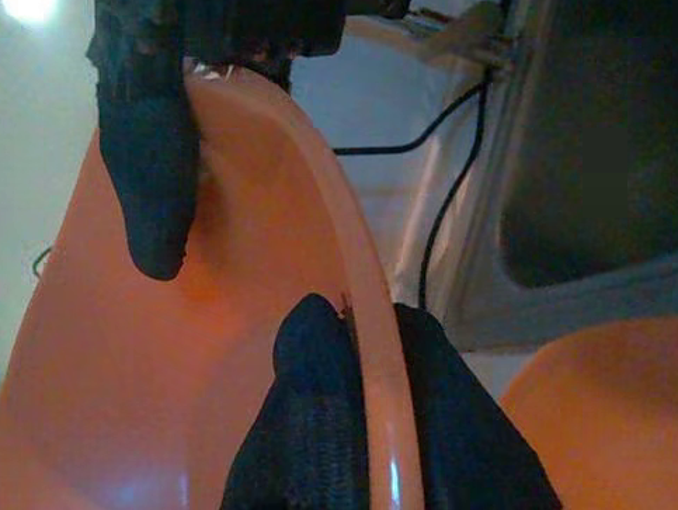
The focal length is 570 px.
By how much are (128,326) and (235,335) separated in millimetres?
49

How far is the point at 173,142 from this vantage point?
0.142 meters

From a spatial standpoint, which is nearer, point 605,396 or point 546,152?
point 605,396

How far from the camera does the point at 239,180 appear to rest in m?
0.142

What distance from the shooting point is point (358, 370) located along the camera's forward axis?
0.227ft

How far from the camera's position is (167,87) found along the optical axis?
13.8 cm

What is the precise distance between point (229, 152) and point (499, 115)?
38.5cm

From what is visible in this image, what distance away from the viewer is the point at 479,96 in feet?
1.665

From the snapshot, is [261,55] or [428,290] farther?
[428,290]

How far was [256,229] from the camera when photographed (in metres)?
0.148

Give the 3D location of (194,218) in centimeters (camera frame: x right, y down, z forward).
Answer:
(-4.2, -1.0, 16.5)

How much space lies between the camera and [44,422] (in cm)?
20.7

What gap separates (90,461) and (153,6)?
0.162m

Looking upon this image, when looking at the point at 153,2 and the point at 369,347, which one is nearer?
the point at 369,347

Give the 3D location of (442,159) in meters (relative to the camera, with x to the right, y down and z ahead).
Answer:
(0.092, -0.084, 0.514)

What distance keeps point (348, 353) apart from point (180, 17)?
0.312ft

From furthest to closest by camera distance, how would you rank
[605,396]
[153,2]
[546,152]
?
[546,152] > [605,396] > [153,2]

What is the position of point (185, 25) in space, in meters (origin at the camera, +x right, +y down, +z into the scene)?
(-0.035, -0.052, 0.131)

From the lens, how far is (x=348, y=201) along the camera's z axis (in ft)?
0.278

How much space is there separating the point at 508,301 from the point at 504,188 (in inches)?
4.31

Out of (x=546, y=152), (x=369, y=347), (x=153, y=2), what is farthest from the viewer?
(x=546, y=152)

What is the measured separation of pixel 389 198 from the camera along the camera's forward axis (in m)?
0.510

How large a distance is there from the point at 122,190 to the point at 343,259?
95 millimetres
